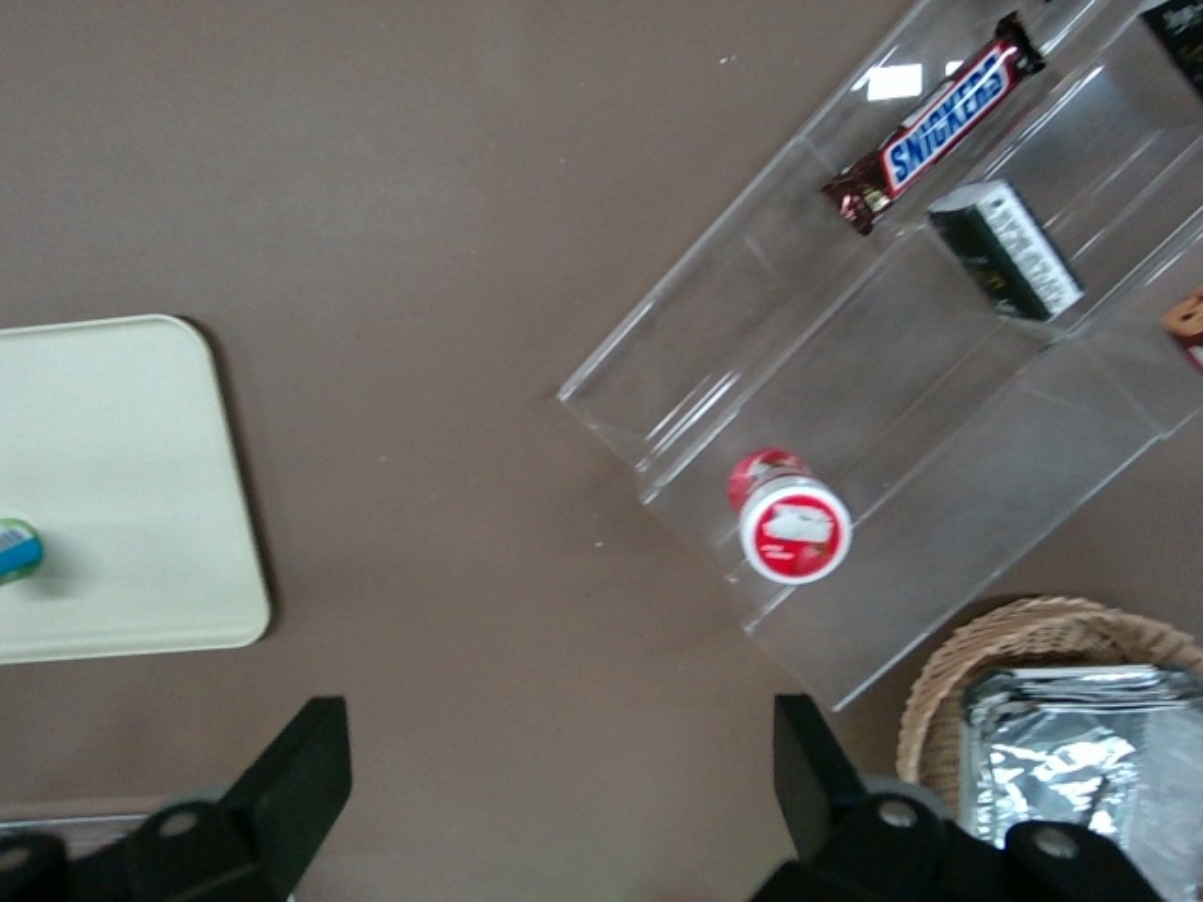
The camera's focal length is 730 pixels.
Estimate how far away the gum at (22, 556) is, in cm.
57.6
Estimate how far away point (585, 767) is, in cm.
61.0
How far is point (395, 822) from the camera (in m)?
0.631
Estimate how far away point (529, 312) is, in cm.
51.5
